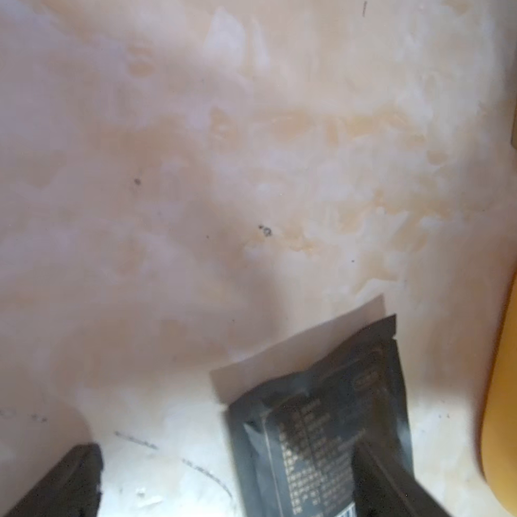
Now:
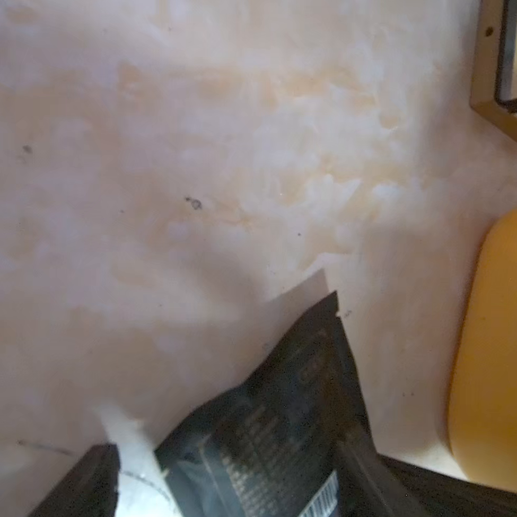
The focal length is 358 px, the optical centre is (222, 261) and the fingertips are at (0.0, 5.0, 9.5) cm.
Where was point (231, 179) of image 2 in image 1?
[297, 210]
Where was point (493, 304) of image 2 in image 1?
out of view
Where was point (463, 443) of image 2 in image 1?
[494, 467]
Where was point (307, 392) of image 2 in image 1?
[359, 400]
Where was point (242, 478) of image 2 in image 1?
[292, 458]
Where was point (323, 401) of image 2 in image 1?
[371, 412]
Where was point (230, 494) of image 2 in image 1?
[281, 471]
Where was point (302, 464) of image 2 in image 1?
[344, 466]
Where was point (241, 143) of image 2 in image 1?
[307, 178]
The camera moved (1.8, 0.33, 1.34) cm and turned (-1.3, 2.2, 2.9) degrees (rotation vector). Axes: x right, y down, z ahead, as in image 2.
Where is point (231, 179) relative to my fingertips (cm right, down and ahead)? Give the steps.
In image 1: (297, 210)
Lens distortion: small
Without the rotation = (297, 210) rotated by (1.3, -2.2, -2.9) degrees = (280, 199)
Parallax in x = 280 − 231 = 49 px
Pixels from centre = 280 − 222 = 58 px
Depth = (focal length × move right − pixels from centre × move ahead) ÷ parallax = (358 × 1.8 − 58 × 1.34) ÷ 49 = (644.4 − 77.72) ÷ 49 = 566.68 ÷ 49 = 11.6 cm
Right of the camera ≈ 0.3 cm
Down from the camera ≈ -2.5 cm
Offset = (right, down, depth) − fingertips = (0.3, -2.5, 11.6) − (0.0, 5.0, 9.5) = (0.3, -7.5, 2.1) cm
Between the fingers? no
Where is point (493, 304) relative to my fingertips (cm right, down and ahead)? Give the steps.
In image 1: out of view, so can't triangulate
Estimated depth ≈ 16.5 cm
Right of the camera = (x − centre x) × depth ÷ focal length = (493 − 222) × 16.5 ÷ 358 = 12.5 cm
Down from the camera = (y − centre y) × depth ÷ focal length = (304 − 261) × 16.5 ÷ 358 = 2.0 cm
Offset = (right, down, depth) − fingertips = (12.5, 2.0, 16.5) − (0.0, 5.0, 9.5) = (12.5, -3.0, 7.0) cm
Between the fingers? no
